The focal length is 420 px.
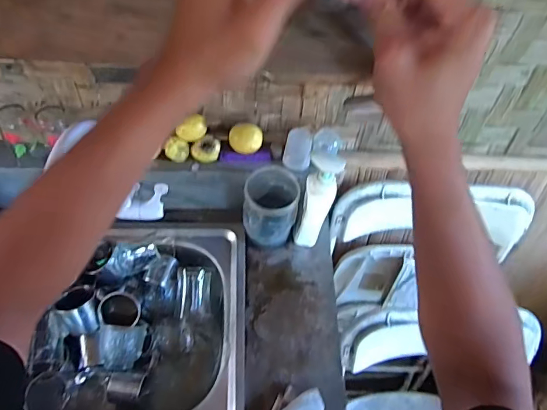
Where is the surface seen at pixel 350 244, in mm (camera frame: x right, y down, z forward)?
(186, 94, 1015)

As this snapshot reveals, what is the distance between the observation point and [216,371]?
71.2 cm

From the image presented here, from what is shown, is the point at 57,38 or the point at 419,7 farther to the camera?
the point at 57,38

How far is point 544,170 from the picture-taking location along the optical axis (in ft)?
3.040

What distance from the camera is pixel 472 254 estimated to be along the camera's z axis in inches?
12.56

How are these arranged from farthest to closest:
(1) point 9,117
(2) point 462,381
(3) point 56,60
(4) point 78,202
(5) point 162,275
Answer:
(5) point 162,275 > (1) point 9,117 > (3) point 56,60 > (2) point 462,381 > (4) point 78,202

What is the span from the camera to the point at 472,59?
26.2 centimetres

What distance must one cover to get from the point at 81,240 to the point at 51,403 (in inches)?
23.60

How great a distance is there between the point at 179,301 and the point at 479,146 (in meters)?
0.683

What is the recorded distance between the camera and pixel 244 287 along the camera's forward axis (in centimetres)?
79.1

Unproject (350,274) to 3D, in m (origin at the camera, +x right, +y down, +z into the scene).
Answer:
(0.196, 0.176, 1.070)

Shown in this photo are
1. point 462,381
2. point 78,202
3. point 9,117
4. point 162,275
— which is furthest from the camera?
point 162,275

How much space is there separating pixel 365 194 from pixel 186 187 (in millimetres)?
363

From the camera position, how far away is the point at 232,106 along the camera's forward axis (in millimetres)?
776

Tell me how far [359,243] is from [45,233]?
809mm

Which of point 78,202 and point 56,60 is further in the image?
point 56,60

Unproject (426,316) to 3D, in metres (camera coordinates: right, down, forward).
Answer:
(0.137, 0.100, 0.380)

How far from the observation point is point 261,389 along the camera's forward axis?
2.275 feet

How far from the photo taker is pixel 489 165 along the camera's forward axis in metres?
0.904

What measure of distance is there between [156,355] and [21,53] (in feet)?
1.876

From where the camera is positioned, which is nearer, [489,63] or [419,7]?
[419,7]

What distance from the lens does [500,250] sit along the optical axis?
1001mm

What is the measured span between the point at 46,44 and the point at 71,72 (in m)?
0.045
